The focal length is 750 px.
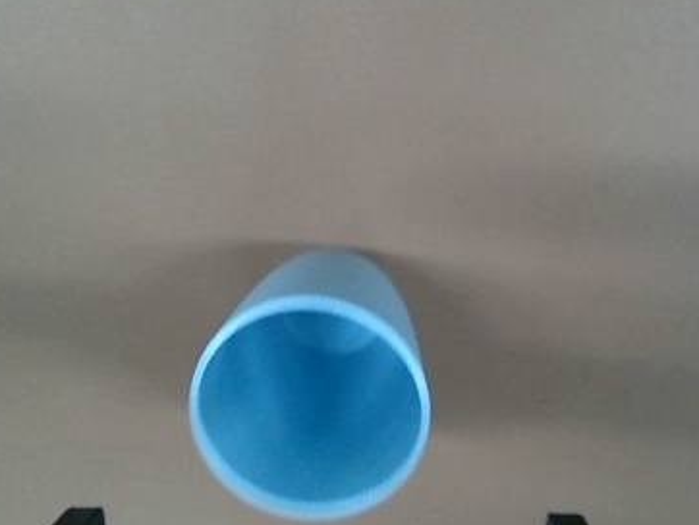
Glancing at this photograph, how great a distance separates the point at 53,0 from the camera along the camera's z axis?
306mm

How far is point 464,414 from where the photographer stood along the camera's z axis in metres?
0.349

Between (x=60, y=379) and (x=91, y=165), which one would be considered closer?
(x=91, y=165)

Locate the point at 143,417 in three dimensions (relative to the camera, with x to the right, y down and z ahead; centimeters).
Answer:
(-9.8, 7.4, 36.0)

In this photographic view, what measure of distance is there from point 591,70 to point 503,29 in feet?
0.132

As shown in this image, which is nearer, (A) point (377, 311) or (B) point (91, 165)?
(A) point (377, 311)

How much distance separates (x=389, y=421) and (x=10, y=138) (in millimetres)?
200

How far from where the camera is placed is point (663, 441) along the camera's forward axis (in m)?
0.347

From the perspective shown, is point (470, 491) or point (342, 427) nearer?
point (342, 427)

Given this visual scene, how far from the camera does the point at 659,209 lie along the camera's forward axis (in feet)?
1.033

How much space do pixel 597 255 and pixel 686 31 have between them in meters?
0.098

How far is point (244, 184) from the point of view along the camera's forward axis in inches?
12.75

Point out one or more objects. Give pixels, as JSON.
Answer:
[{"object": "cup", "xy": [309, 406]}]

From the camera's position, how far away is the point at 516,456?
1.161 feet

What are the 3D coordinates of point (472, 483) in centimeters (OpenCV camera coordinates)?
(6.0, 10.7, 36.0)

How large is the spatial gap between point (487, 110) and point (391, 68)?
0.044 meters

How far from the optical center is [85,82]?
0.315m

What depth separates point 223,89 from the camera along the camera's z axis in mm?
312
